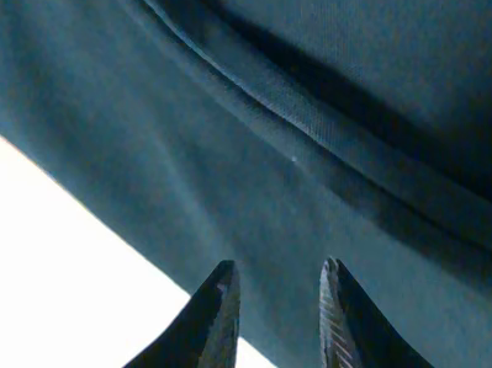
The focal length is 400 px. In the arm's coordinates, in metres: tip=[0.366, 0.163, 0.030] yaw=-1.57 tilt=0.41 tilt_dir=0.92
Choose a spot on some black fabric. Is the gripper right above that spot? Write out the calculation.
Black fabric: pixel (279, 127)
Where the gripper would land: (322, 225)
Error right in the picture ≈ -0.014 m
Error up in the picture ≈ 0.033 m
Picture right, in the arm's axes = (cos(yaw), sin(yaw)) = (cos(-1.57), sin(-1.57)) = (0.001, -1.000)
Picture up, in the arm's axes = (-sin(yaw), cos(yaw)) = (1.000, 0.001)
Move = error right × picture right + error up × picture up = -0.014 × (0.001, -1.000) + 0.033 × (1.000, 0.001) = (0.033, 0.014) m
Goal = tip + move = (0.366, 0.163) + (0.033, 0.014) = (0.399, 0.177) m
Distance to move = √(0.033² + 0.014²) = 0.036 m
Lined up (within 0.02 m)? 0.036 ≥ 0.02, so no
